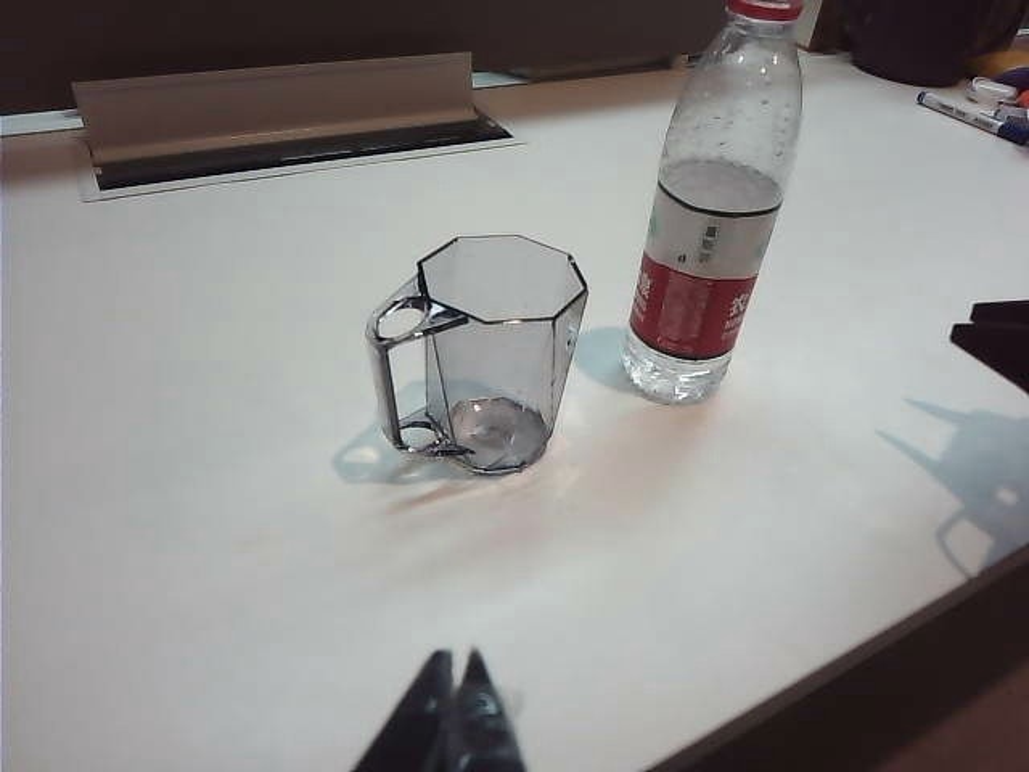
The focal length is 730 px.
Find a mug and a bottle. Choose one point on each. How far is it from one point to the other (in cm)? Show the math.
Mug: pixel (499, 301), depth ≈ 37.0 cm
Bottle: pixel (730, 140), depth ≈ 34.7 cm
Difference in the image plane ≈ 13.3 cm
Depth difference = 37.0 − 34.7 = 2.3 cm
Distance = √(difference in the image plane² + depth difference²) = √(13.3² + 2.3²) = 13.5 cm
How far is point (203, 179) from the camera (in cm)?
62.6
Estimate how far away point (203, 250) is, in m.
0.540
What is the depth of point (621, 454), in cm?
40.8
